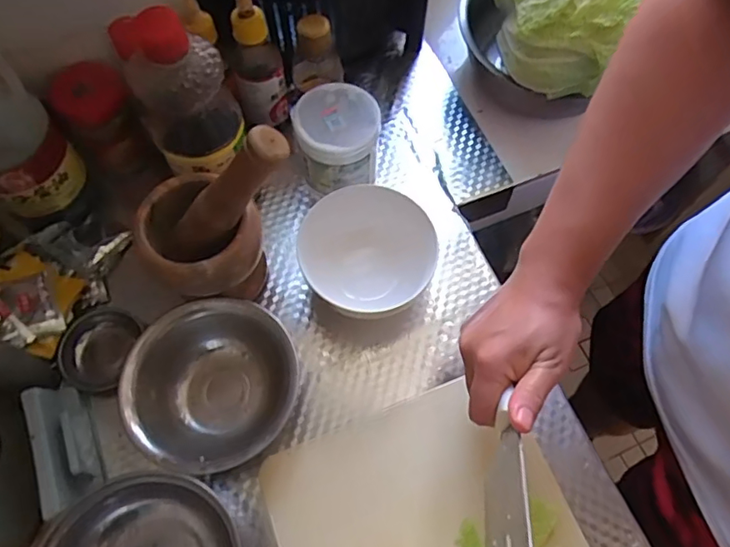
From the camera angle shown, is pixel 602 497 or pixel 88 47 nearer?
pixel 88 47

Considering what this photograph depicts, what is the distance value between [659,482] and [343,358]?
352 mm

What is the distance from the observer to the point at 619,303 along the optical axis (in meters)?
0.624

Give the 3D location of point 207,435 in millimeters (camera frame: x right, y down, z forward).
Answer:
(-135, 139, 485)

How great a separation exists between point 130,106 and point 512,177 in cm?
40.3

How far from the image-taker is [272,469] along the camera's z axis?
486 millimetres

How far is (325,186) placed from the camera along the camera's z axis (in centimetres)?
57.2

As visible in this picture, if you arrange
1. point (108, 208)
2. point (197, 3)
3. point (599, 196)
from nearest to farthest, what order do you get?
1. point (599, 196)
2. point (197, 3)
3. point (108, 208)

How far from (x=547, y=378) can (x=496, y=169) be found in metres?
0.307

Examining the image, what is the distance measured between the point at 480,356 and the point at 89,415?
0.347m

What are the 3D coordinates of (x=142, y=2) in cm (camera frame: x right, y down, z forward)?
(-19.8, -24.3, 49.9)

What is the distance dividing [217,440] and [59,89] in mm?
349

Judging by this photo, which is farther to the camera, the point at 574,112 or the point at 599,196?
the point at 574,112

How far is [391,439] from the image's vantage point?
0.504 metres

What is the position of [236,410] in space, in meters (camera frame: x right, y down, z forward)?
(-0.116, 0.124, 0.507)

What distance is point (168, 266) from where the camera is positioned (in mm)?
458

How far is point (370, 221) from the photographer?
53.8cm

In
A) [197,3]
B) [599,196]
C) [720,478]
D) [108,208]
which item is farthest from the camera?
[108,208]

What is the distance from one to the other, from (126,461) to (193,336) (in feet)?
0.394

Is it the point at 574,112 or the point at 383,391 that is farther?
the point at 574,112

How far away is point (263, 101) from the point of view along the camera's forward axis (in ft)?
1.902

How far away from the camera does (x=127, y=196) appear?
59.4 cm

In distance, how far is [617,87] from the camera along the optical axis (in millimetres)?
357
